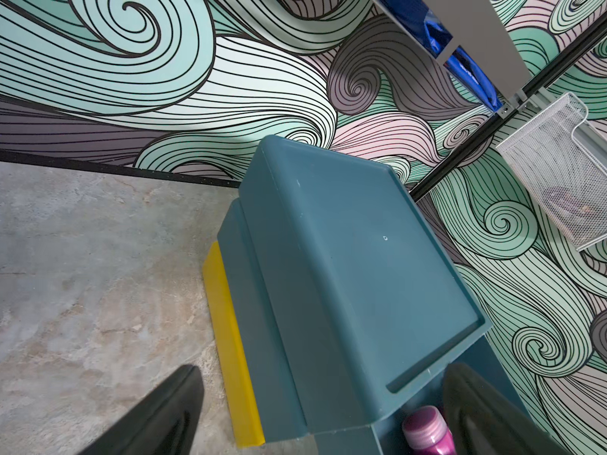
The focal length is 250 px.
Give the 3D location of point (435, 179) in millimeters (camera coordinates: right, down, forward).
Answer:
(417, -141, 769)

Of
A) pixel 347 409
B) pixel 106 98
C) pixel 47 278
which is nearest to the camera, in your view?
pixel 347 409

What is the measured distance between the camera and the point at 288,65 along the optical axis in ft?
1.30

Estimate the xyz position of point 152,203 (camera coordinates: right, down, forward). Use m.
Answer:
(-0.224, -0.033, 0.402)

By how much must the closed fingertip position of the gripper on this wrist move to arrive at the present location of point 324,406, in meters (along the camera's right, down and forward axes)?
(0.007, 0.062, 0.076)

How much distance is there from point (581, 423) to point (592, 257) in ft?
1.20

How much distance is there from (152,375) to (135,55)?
0.35 meters

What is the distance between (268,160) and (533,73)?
750 millimetres

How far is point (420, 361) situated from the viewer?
0.17m

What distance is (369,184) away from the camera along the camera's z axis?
268 mm

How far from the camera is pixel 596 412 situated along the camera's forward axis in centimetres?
51.8

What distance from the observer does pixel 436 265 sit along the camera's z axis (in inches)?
10.03

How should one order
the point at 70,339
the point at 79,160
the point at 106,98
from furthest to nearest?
the point at 79,160, the point at 106,98, the point at 70,339

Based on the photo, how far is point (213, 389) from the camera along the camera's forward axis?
0.30 metres

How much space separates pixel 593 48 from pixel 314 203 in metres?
0.79

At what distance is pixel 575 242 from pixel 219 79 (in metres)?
0.73

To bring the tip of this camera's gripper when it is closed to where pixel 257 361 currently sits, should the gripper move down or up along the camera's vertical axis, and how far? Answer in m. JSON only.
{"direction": "down", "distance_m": 0.067}

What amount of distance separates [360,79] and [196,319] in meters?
0.45

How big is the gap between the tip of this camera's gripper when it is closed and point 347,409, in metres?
0.08

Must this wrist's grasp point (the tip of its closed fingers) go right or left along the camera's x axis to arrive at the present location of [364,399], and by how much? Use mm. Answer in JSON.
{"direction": "right", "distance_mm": 28}

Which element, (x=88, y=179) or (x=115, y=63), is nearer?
(x=115, y=63)

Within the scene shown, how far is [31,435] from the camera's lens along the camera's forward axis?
231mm

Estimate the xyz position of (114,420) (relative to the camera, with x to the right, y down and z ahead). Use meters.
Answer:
(-0.179, 0.172, 0.255)

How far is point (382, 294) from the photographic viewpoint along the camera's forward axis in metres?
0.19

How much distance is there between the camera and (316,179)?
224mm

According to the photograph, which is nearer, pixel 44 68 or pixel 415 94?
pixel 44 68

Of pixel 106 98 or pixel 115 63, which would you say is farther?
pixel 106 98
